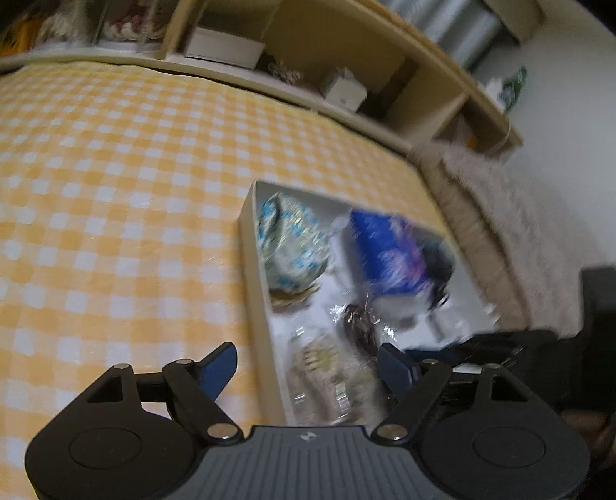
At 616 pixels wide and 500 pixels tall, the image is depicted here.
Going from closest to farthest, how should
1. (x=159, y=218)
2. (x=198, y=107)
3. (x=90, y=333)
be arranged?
(x=90, y=333)
(x=159, y=218)
(x=198, y=107)

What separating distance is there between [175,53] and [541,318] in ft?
3.04

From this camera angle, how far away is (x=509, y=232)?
1.523 ft

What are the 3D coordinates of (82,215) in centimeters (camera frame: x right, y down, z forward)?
(-20.8, -6.0, 20.3)

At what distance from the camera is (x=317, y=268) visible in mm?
240

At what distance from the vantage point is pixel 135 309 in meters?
0.19

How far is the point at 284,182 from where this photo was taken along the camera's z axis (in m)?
0.37

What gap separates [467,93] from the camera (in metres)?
0.56

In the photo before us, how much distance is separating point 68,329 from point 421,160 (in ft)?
2.51

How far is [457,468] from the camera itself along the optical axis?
0.04 meters

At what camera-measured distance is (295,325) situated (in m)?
0.25

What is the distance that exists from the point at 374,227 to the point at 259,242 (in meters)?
0.14

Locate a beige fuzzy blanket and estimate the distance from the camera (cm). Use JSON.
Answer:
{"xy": [501, 215], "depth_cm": 47.8}

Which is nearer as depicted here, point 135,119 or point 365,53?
point 135,119

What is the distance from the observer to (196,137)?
13.20 inches

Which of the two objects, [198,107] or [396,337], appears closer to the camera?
[396,337]

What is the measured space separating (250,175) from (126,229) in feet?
0.58

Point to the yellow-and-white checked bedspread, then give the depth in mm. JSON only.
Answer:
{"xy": [116, 200], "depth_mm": 230}

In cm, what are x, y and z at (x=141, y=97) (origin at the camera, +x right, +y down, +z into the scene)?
(-25.9, -28.7, 32.6)
